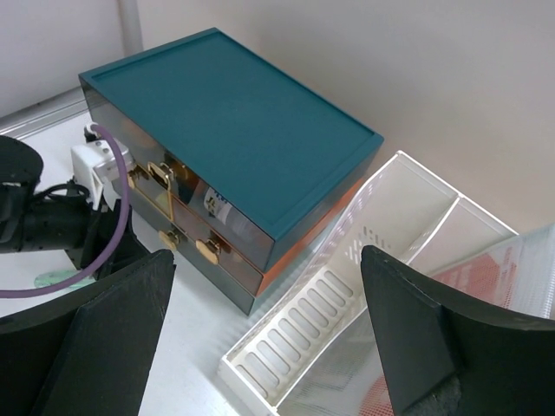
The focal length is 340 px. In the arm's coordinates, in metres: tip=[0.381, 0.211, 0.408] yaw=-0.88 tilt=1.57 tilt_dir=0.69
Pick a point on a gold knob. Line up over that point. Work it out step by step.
Gold knob: at (209, 249)
Where the gripper would land: (232, 358)
Gap right in the picture: about -0.033 m
Gap up in the picture: about 0.157 m
Picture right, in the arm's axes = (cos(yaw), sin(yaw)) = (cos(-0.88), sin(-0.88)) = (0.637, -0.771)
Picture up, in the arm's axes = (-sin(yaw), cos(yaw)) = (0.771, 0.637)
Move = gap right * picture right + gap up * picture up = -0.033 * (0.637, -0.771) + 0.157 * (0.771, 0.637) = (0.100, 0.125) m
New position = tip + move = (0.381, 0.211) + (0.100, 0.125) = (0.481, 0.336) m
Length of the move = sqrt(0.100^2 + 0.125^2) = 0.160 m
Lined up before moving (within 0.02 m)? 0.160 >= 0.02, so no
